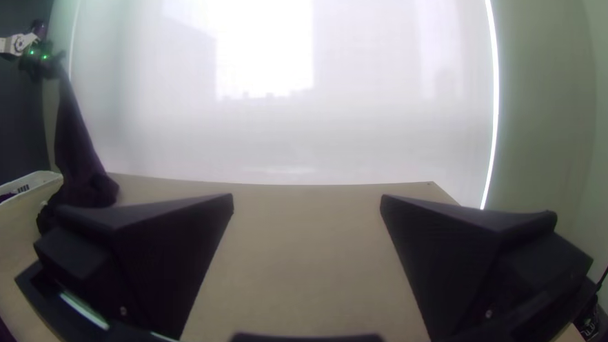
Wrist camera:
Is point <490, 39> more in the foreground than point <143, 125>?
Yes
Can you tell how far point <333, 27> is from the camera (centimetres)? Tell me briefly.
From where the picture was taken, point <333, 27> is about 55.8 centimetres away.
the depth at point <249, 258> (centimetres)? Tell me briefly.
Seen from the camera, point <249, 258> lies at a depth of 31.1 centimetres.
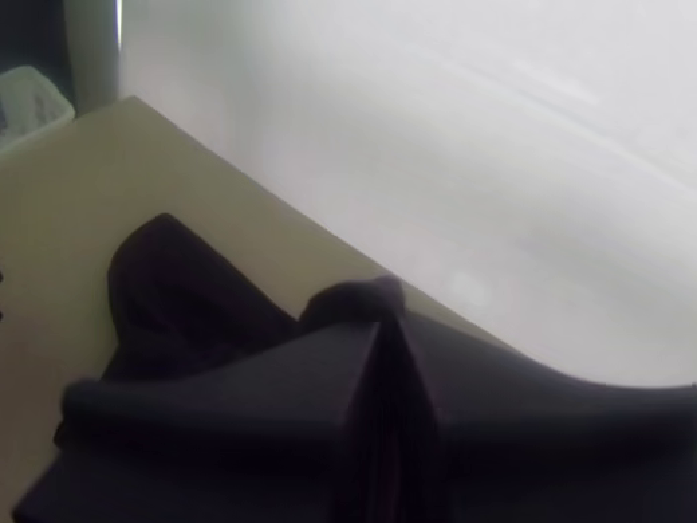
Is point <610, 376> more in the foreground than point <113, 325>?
No
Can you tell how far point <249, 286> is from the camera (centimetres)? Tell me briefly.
From where the picture was taken, point <249, 286> is about 54.3 centimetres away.
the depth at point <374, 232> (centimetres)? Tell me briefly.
Seen from the camera, point <374, 232> lies at a depth of 75.3 centimetres.
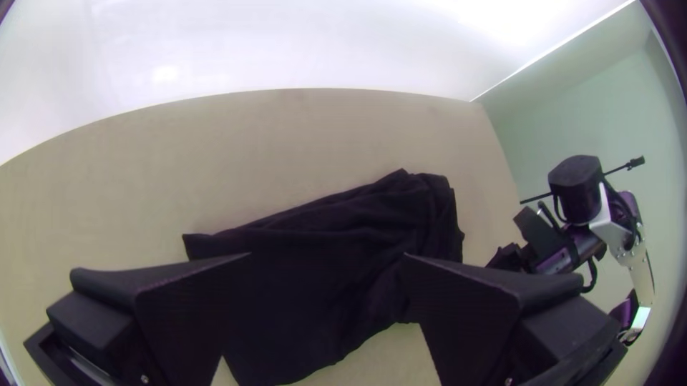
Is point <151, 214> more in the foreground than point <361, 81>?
Yes
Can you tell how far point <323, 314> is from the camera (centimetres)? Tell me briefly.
From where the picture was taken, point <323, 314> is about 26.1 centimetres away.
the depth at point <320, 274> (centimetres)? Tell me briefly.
Seen from the camera, point <320, 274> lies at a depth of 27.1 centimetres.
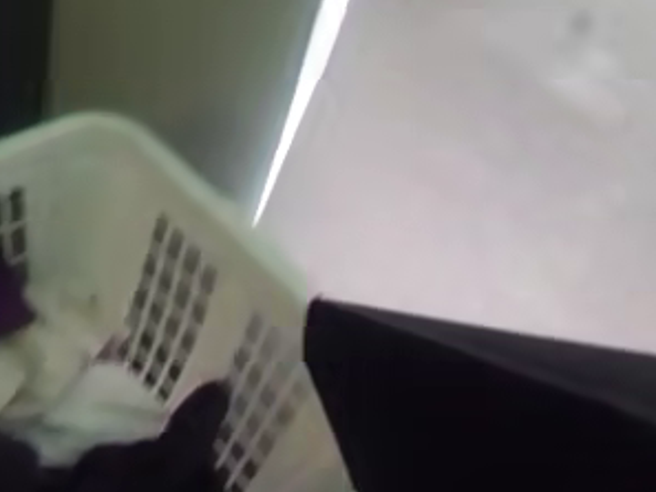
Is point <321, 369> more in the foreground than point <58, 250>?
Yes
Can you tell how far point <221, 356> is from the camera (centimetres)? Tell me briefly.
From where the picture was taken, point <221, 356> is about 62.9 centimetres away.
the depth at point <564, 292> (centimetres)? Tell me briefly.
Seen from the camera, point <564, 292> lies at a depth of 70.6 centimetres.
